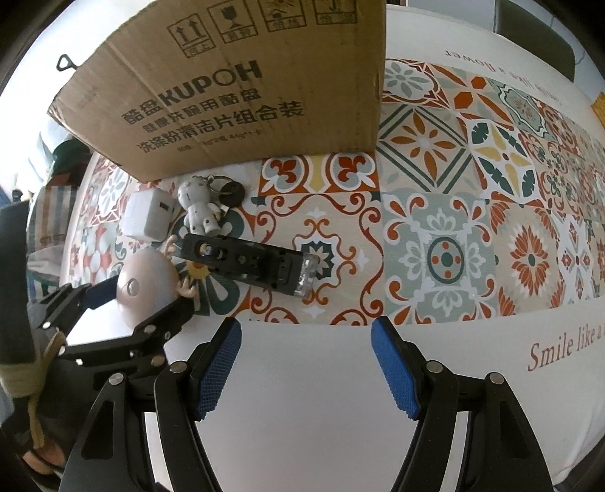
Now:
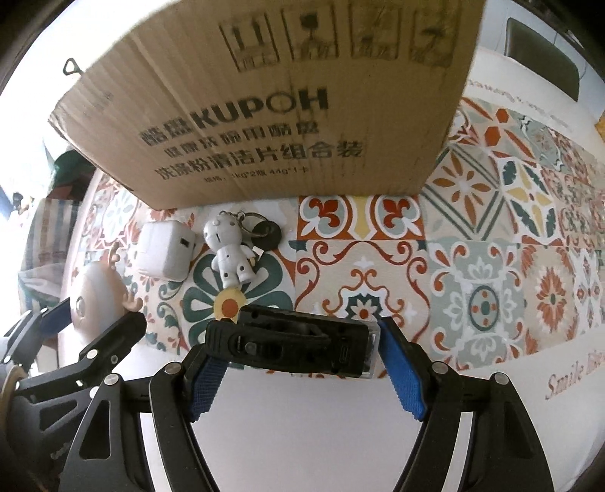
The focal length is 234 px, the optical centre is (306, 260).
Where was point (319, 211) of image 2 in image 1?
[279, 170]
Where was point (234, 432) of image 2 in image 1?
hidden
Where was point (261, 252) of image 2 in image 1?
[227, 208]
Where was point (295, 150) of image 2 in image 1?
[245, 115]
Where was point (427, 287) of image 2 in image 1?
[380, 236]
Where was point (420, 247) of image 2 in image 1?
[373, 198]
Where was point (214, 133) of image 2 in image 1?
[179, 108]
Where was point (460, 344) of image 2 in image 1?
[419, 295]
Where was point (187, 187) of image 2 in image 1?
[165, 157]
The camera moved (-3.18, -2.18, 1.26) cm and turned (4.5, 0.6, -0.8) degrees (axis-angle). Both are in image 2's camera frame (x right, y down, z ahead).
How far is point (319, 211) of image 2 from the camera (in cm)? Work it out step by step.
In image 1: (279, 170)
Lens distortion: small
With the camera's turn undone = (279, 170) rotated by (-4.5, -0.6, 0.8) degrees = (278, 190)
Parallax in x = 278 − 319 = -41 px
Pixels from centre = 278 − 306 = -28 px
Depth = (focal length × move right − pixels from centre × move ahead) ÷ parallax = (234 × (-3.18) − (-28) × 1.26) ÷ (-41) = (-744.12 − (-35.28)) ÷ (-41) = -708.84 ÷ (-41) = 17.3 cm
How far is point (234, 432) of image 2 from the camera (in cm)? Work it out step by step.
In image 1: hidden, so can't triangulate
Depth by eye ≈ 13.1 cm
